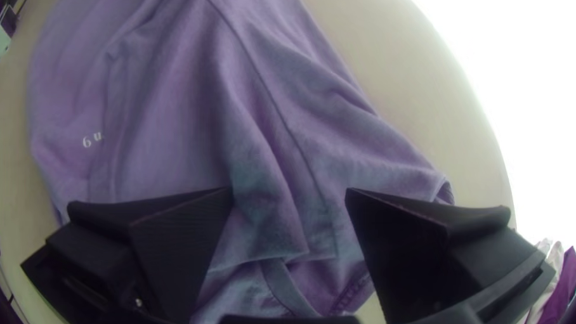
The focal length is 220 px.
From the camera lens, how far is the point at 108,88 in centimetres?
11.8

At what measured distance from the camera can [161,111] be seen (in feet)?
0.404

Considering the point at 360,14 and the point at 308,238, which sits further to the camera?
the point at 360,14

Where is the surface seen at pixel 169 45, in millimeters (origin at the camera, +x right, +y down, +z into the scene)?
(-90, -84, 127)

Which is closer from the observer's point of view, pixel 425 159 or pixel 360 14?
pixel 425 159

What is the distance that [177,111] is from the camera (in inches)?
4.93

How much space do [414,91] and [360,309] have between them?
0.686 feet

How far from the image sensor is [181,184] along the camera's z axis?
4.79 inches

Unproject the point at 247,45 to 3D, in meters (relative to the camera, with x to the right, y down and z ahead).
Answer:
(-0.030, -0.082, 0.138)

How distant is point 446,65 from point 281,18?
9.00 inches

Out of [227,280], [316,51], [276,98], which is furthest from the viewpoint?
[316,51]

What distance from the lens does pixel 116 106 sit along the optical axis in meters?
0.119

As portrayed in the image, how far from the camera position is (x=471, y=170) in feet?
0.639

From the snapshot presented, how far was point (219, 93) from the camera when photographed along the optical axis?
12.8cm

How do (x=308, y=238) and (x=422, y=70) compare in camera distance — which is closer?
(x=308, y=238)

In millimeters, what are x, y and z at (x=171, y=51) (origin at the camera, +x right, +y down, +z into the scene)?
(-86, -78, 126)

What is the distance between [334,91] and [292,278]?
12.9 cm

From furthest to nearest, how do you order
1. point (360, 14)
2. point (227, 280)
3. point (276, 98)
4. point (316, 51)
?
point (360, 14) → point (316, 51) → point (276, 98) → point (227, 280)

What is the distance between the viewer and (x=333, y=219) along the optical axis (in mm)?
130

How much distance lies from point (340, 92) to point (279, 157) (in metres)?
0.065

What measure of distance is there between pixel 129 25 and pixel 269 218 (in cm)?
19.6

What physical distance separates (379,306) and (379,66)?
220mm

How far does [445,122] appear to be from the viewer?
19.3cm
